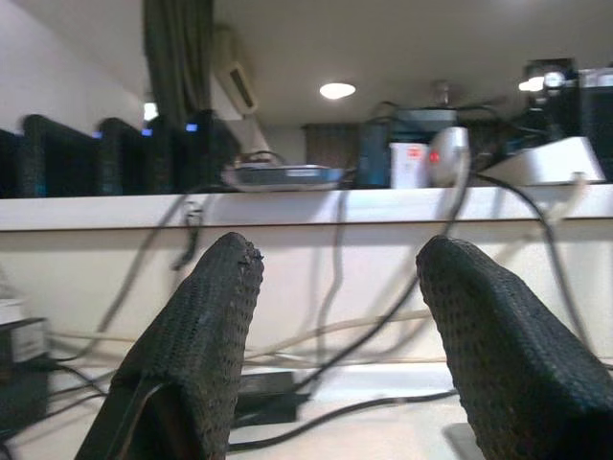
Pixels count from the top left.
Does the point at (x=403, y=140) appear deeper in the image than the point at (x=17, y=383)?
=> yes
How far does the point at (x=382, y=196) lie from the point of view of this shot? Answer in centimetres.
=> 41.8 cm
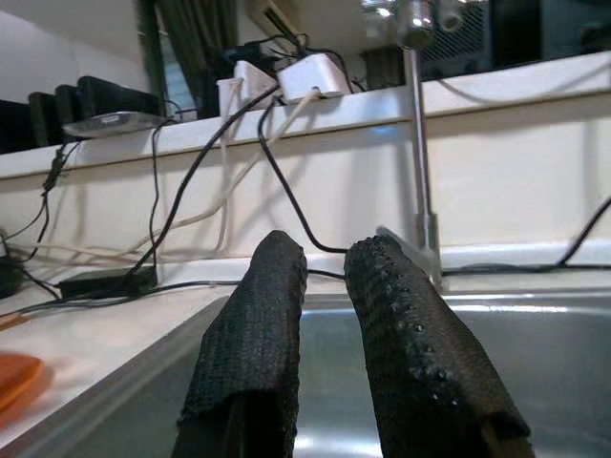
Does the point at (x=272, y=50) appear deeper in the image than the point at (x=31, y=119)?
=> no
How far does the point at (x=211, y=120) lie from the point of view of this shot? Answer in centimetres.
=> 50.7 cm
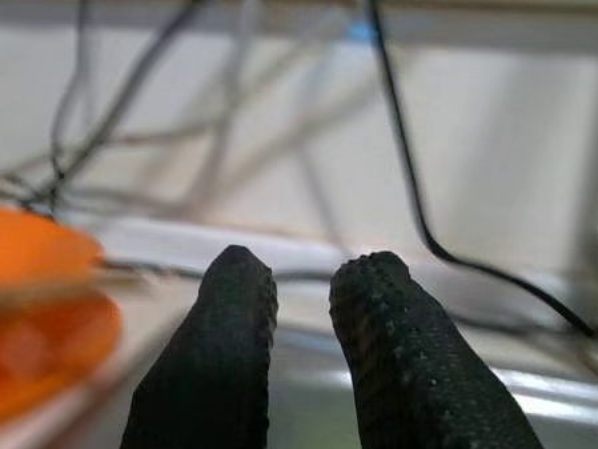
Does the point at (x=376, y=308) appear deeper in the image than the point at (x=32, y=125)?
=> no
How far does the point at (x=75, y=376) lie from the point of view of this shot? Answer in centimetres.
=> 24.5 cm
